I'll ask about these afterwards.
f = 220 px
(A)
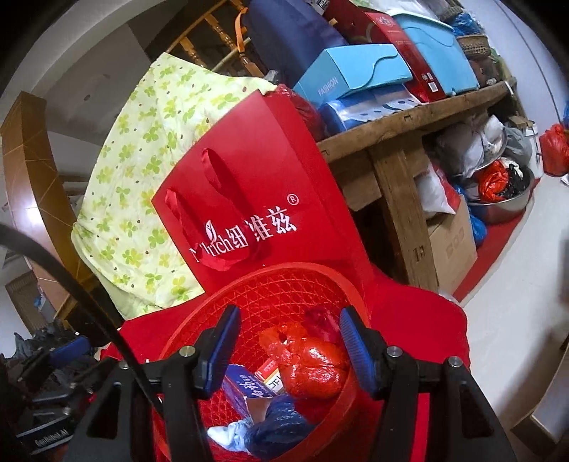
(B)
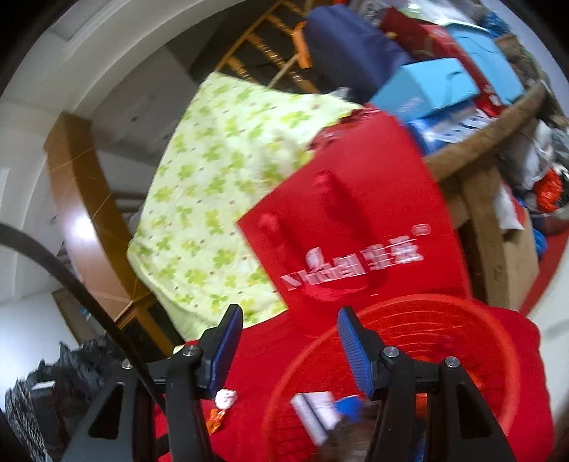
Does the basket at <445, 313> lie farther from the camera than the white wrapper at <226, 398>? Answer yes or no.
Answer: No
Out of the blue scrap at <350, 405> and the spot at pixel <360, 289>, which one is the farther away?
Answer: spot at pixel <360, 289>
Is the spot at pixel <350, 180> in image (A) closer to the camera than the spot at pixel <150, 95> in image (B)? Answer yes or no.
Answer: Yes
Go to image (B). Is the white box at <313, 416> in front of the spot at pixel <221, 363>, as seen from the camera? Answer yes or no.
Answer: No
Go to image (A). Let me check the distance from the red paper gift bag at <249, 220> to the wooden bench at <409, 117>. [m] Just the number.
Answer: 0.390
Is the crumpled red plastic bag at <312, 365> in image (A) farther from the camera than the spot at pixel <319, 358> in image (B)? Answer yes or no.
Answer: No
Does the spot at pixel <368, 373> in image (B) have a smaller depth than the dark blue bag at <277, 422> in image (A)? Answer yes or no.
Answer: Yes
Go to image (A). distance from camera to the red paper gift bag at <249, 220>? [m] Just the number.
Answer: 0.293
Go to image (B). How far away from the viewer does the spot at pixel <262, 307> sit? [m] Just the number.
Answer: 0.944
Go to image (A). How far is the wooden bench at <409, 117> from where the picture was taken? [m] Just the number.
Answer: 0.341
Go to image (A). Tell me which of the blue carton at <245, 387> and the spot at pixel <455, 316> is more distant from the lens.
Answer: spot at pixel <455, 316>
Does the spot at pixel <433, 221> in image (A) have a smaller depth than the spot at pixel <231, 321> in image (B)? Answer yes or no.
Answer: No
